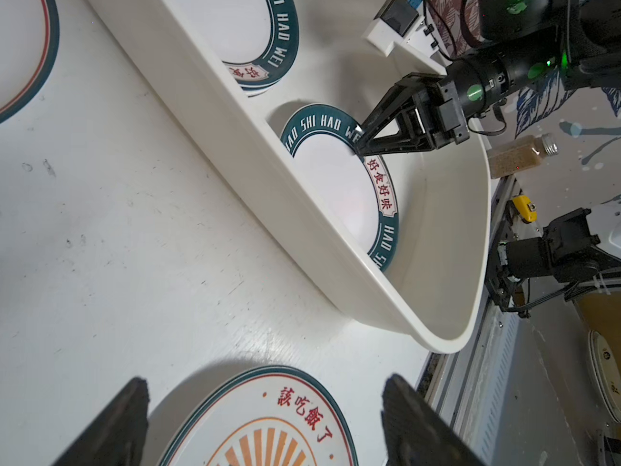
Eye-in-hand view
closer to camera: the point at x=358, y=122 or the point at x=362, y=434?
The point at x=362, y=434.

What depth would a depth sensor at the camera report for the point at x=212, y=207? No need to be exact.
248 mm.

What is the Euclidean distance between the point at x=321, y=265 and the point at x=388, y=304? No need to be exact.
56 mm.

Camera distance of the point at x=321, y=265? No need to be exact.
262 mm.

The point at x=388, y=304 closer than the point at x=347, y=181?
Yes.

How far from the camera would you say the point at x=218, y=3 is? No need to be exact.
263 mm.

